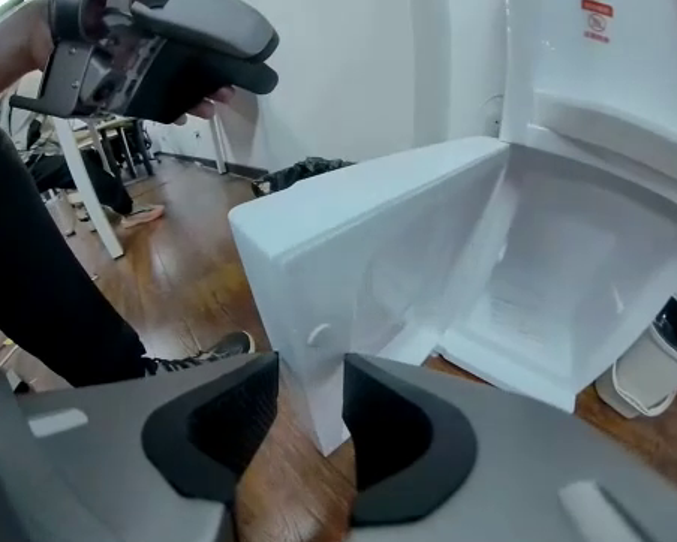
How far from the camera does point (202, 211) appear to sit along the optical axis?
101.7cm

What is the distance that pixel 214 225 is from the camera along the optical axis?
2.950 ft

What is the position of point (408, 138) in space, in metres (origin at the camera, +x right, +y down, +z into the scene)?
(0.150, -0.272, 0.416)

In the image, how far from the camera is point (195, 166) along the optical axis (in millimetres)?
1945

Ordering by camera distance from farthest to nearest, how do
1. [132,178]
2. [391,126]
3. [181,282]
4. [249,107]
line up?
1. [132,178]
2. [249,107]
3. [181,282]
4. [391,126]

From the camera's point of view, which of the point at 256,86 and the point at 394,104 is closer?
the point at 256,86

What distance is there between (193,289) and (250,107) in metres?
1.20

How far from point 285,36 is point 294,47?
58 millimetres

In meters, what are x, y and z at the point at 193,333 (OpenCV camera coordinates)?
(-0.338, 0.155, 0.470)

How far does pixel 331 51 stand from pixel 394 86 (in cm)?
20.1

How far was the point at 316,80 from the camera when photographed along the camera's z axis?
18.40 inches

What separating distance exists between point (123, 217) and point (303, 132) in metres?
1.14

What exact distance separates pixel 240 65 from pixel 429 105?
0.45m

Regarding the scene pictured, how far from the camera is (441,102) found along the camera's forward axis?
0.44 meters

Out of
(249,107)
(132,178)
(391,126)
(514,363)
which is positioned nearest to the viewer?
(514,363)

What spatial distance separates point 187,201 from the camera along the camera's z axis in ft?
3.78

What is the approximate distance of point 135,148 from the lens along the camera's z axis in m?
2.03

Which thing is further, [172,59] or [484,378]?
[484,378]

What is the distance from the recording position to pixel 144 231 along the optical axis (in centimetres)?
86.9

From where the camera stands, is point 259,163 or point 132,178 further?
point 132,178

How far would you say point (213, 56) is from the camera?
0.340 feet

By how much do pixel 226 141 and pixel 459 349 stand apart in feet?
6.34

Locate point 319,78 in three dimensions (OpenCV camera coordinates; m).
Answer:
(-0.039, -0.495, 0.461)
